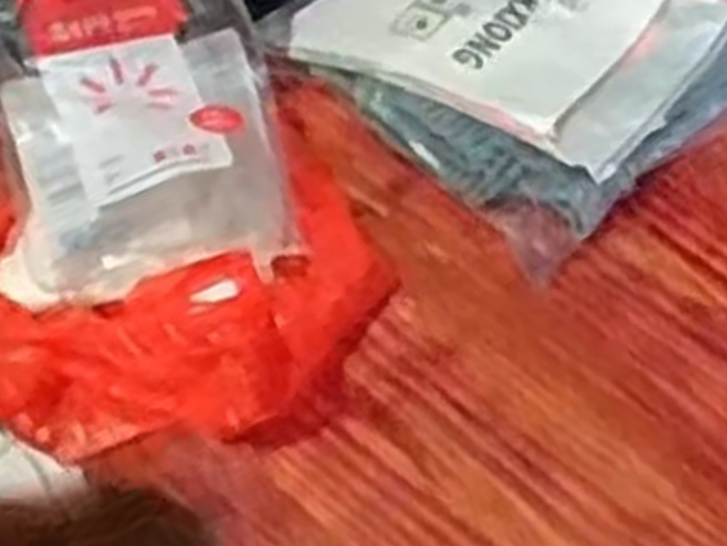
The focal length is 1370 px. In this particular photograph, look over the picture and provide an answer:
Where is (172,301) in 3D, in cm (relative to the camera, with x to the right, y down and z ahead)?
(-11.4, 1.6, 89.2)

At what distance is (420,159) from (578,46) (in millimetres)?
145

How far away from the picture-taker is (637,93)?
96.7cm

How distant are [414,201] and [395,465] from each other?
20.0cm

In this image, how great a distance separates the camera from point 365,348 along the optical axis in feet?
3.00

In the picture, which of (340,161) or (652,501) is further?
(340,161)

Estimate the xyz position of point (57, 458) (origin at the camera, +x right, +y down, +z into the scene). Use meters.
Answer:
(-0.176, 0.107, 0.877)

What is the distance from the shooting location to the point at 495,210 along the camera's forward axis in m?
0.96

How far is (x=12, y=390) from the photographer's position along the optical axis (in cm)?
87.0

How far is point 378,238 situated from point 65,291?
0.20 m

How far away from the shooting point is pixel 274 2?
1053 mm

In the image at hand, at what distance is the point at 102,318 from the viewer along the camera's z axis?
2.971ft

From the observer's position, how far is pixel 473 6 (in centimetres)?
101.1

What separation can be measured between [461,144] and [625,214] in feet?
0.41

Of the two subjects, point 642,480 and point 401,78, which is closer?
point 642,480

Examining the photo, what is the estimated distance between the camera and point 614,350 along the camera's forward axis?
906 millimetres

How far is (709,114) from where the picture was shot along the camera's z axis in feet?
3.21

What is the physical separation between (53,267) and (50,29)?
0.16 m

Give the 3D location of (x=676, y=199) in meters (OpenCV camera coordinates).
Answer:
(0.222, -0.051, 0.959)

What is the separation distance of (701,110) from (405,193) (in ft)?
0.74
